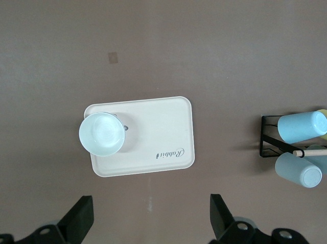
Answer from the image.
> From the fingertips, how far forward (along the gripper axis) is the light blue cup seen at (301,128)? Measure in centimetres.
29.9 centimetres
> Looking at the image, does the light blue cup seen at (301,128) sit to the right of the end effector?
Yes
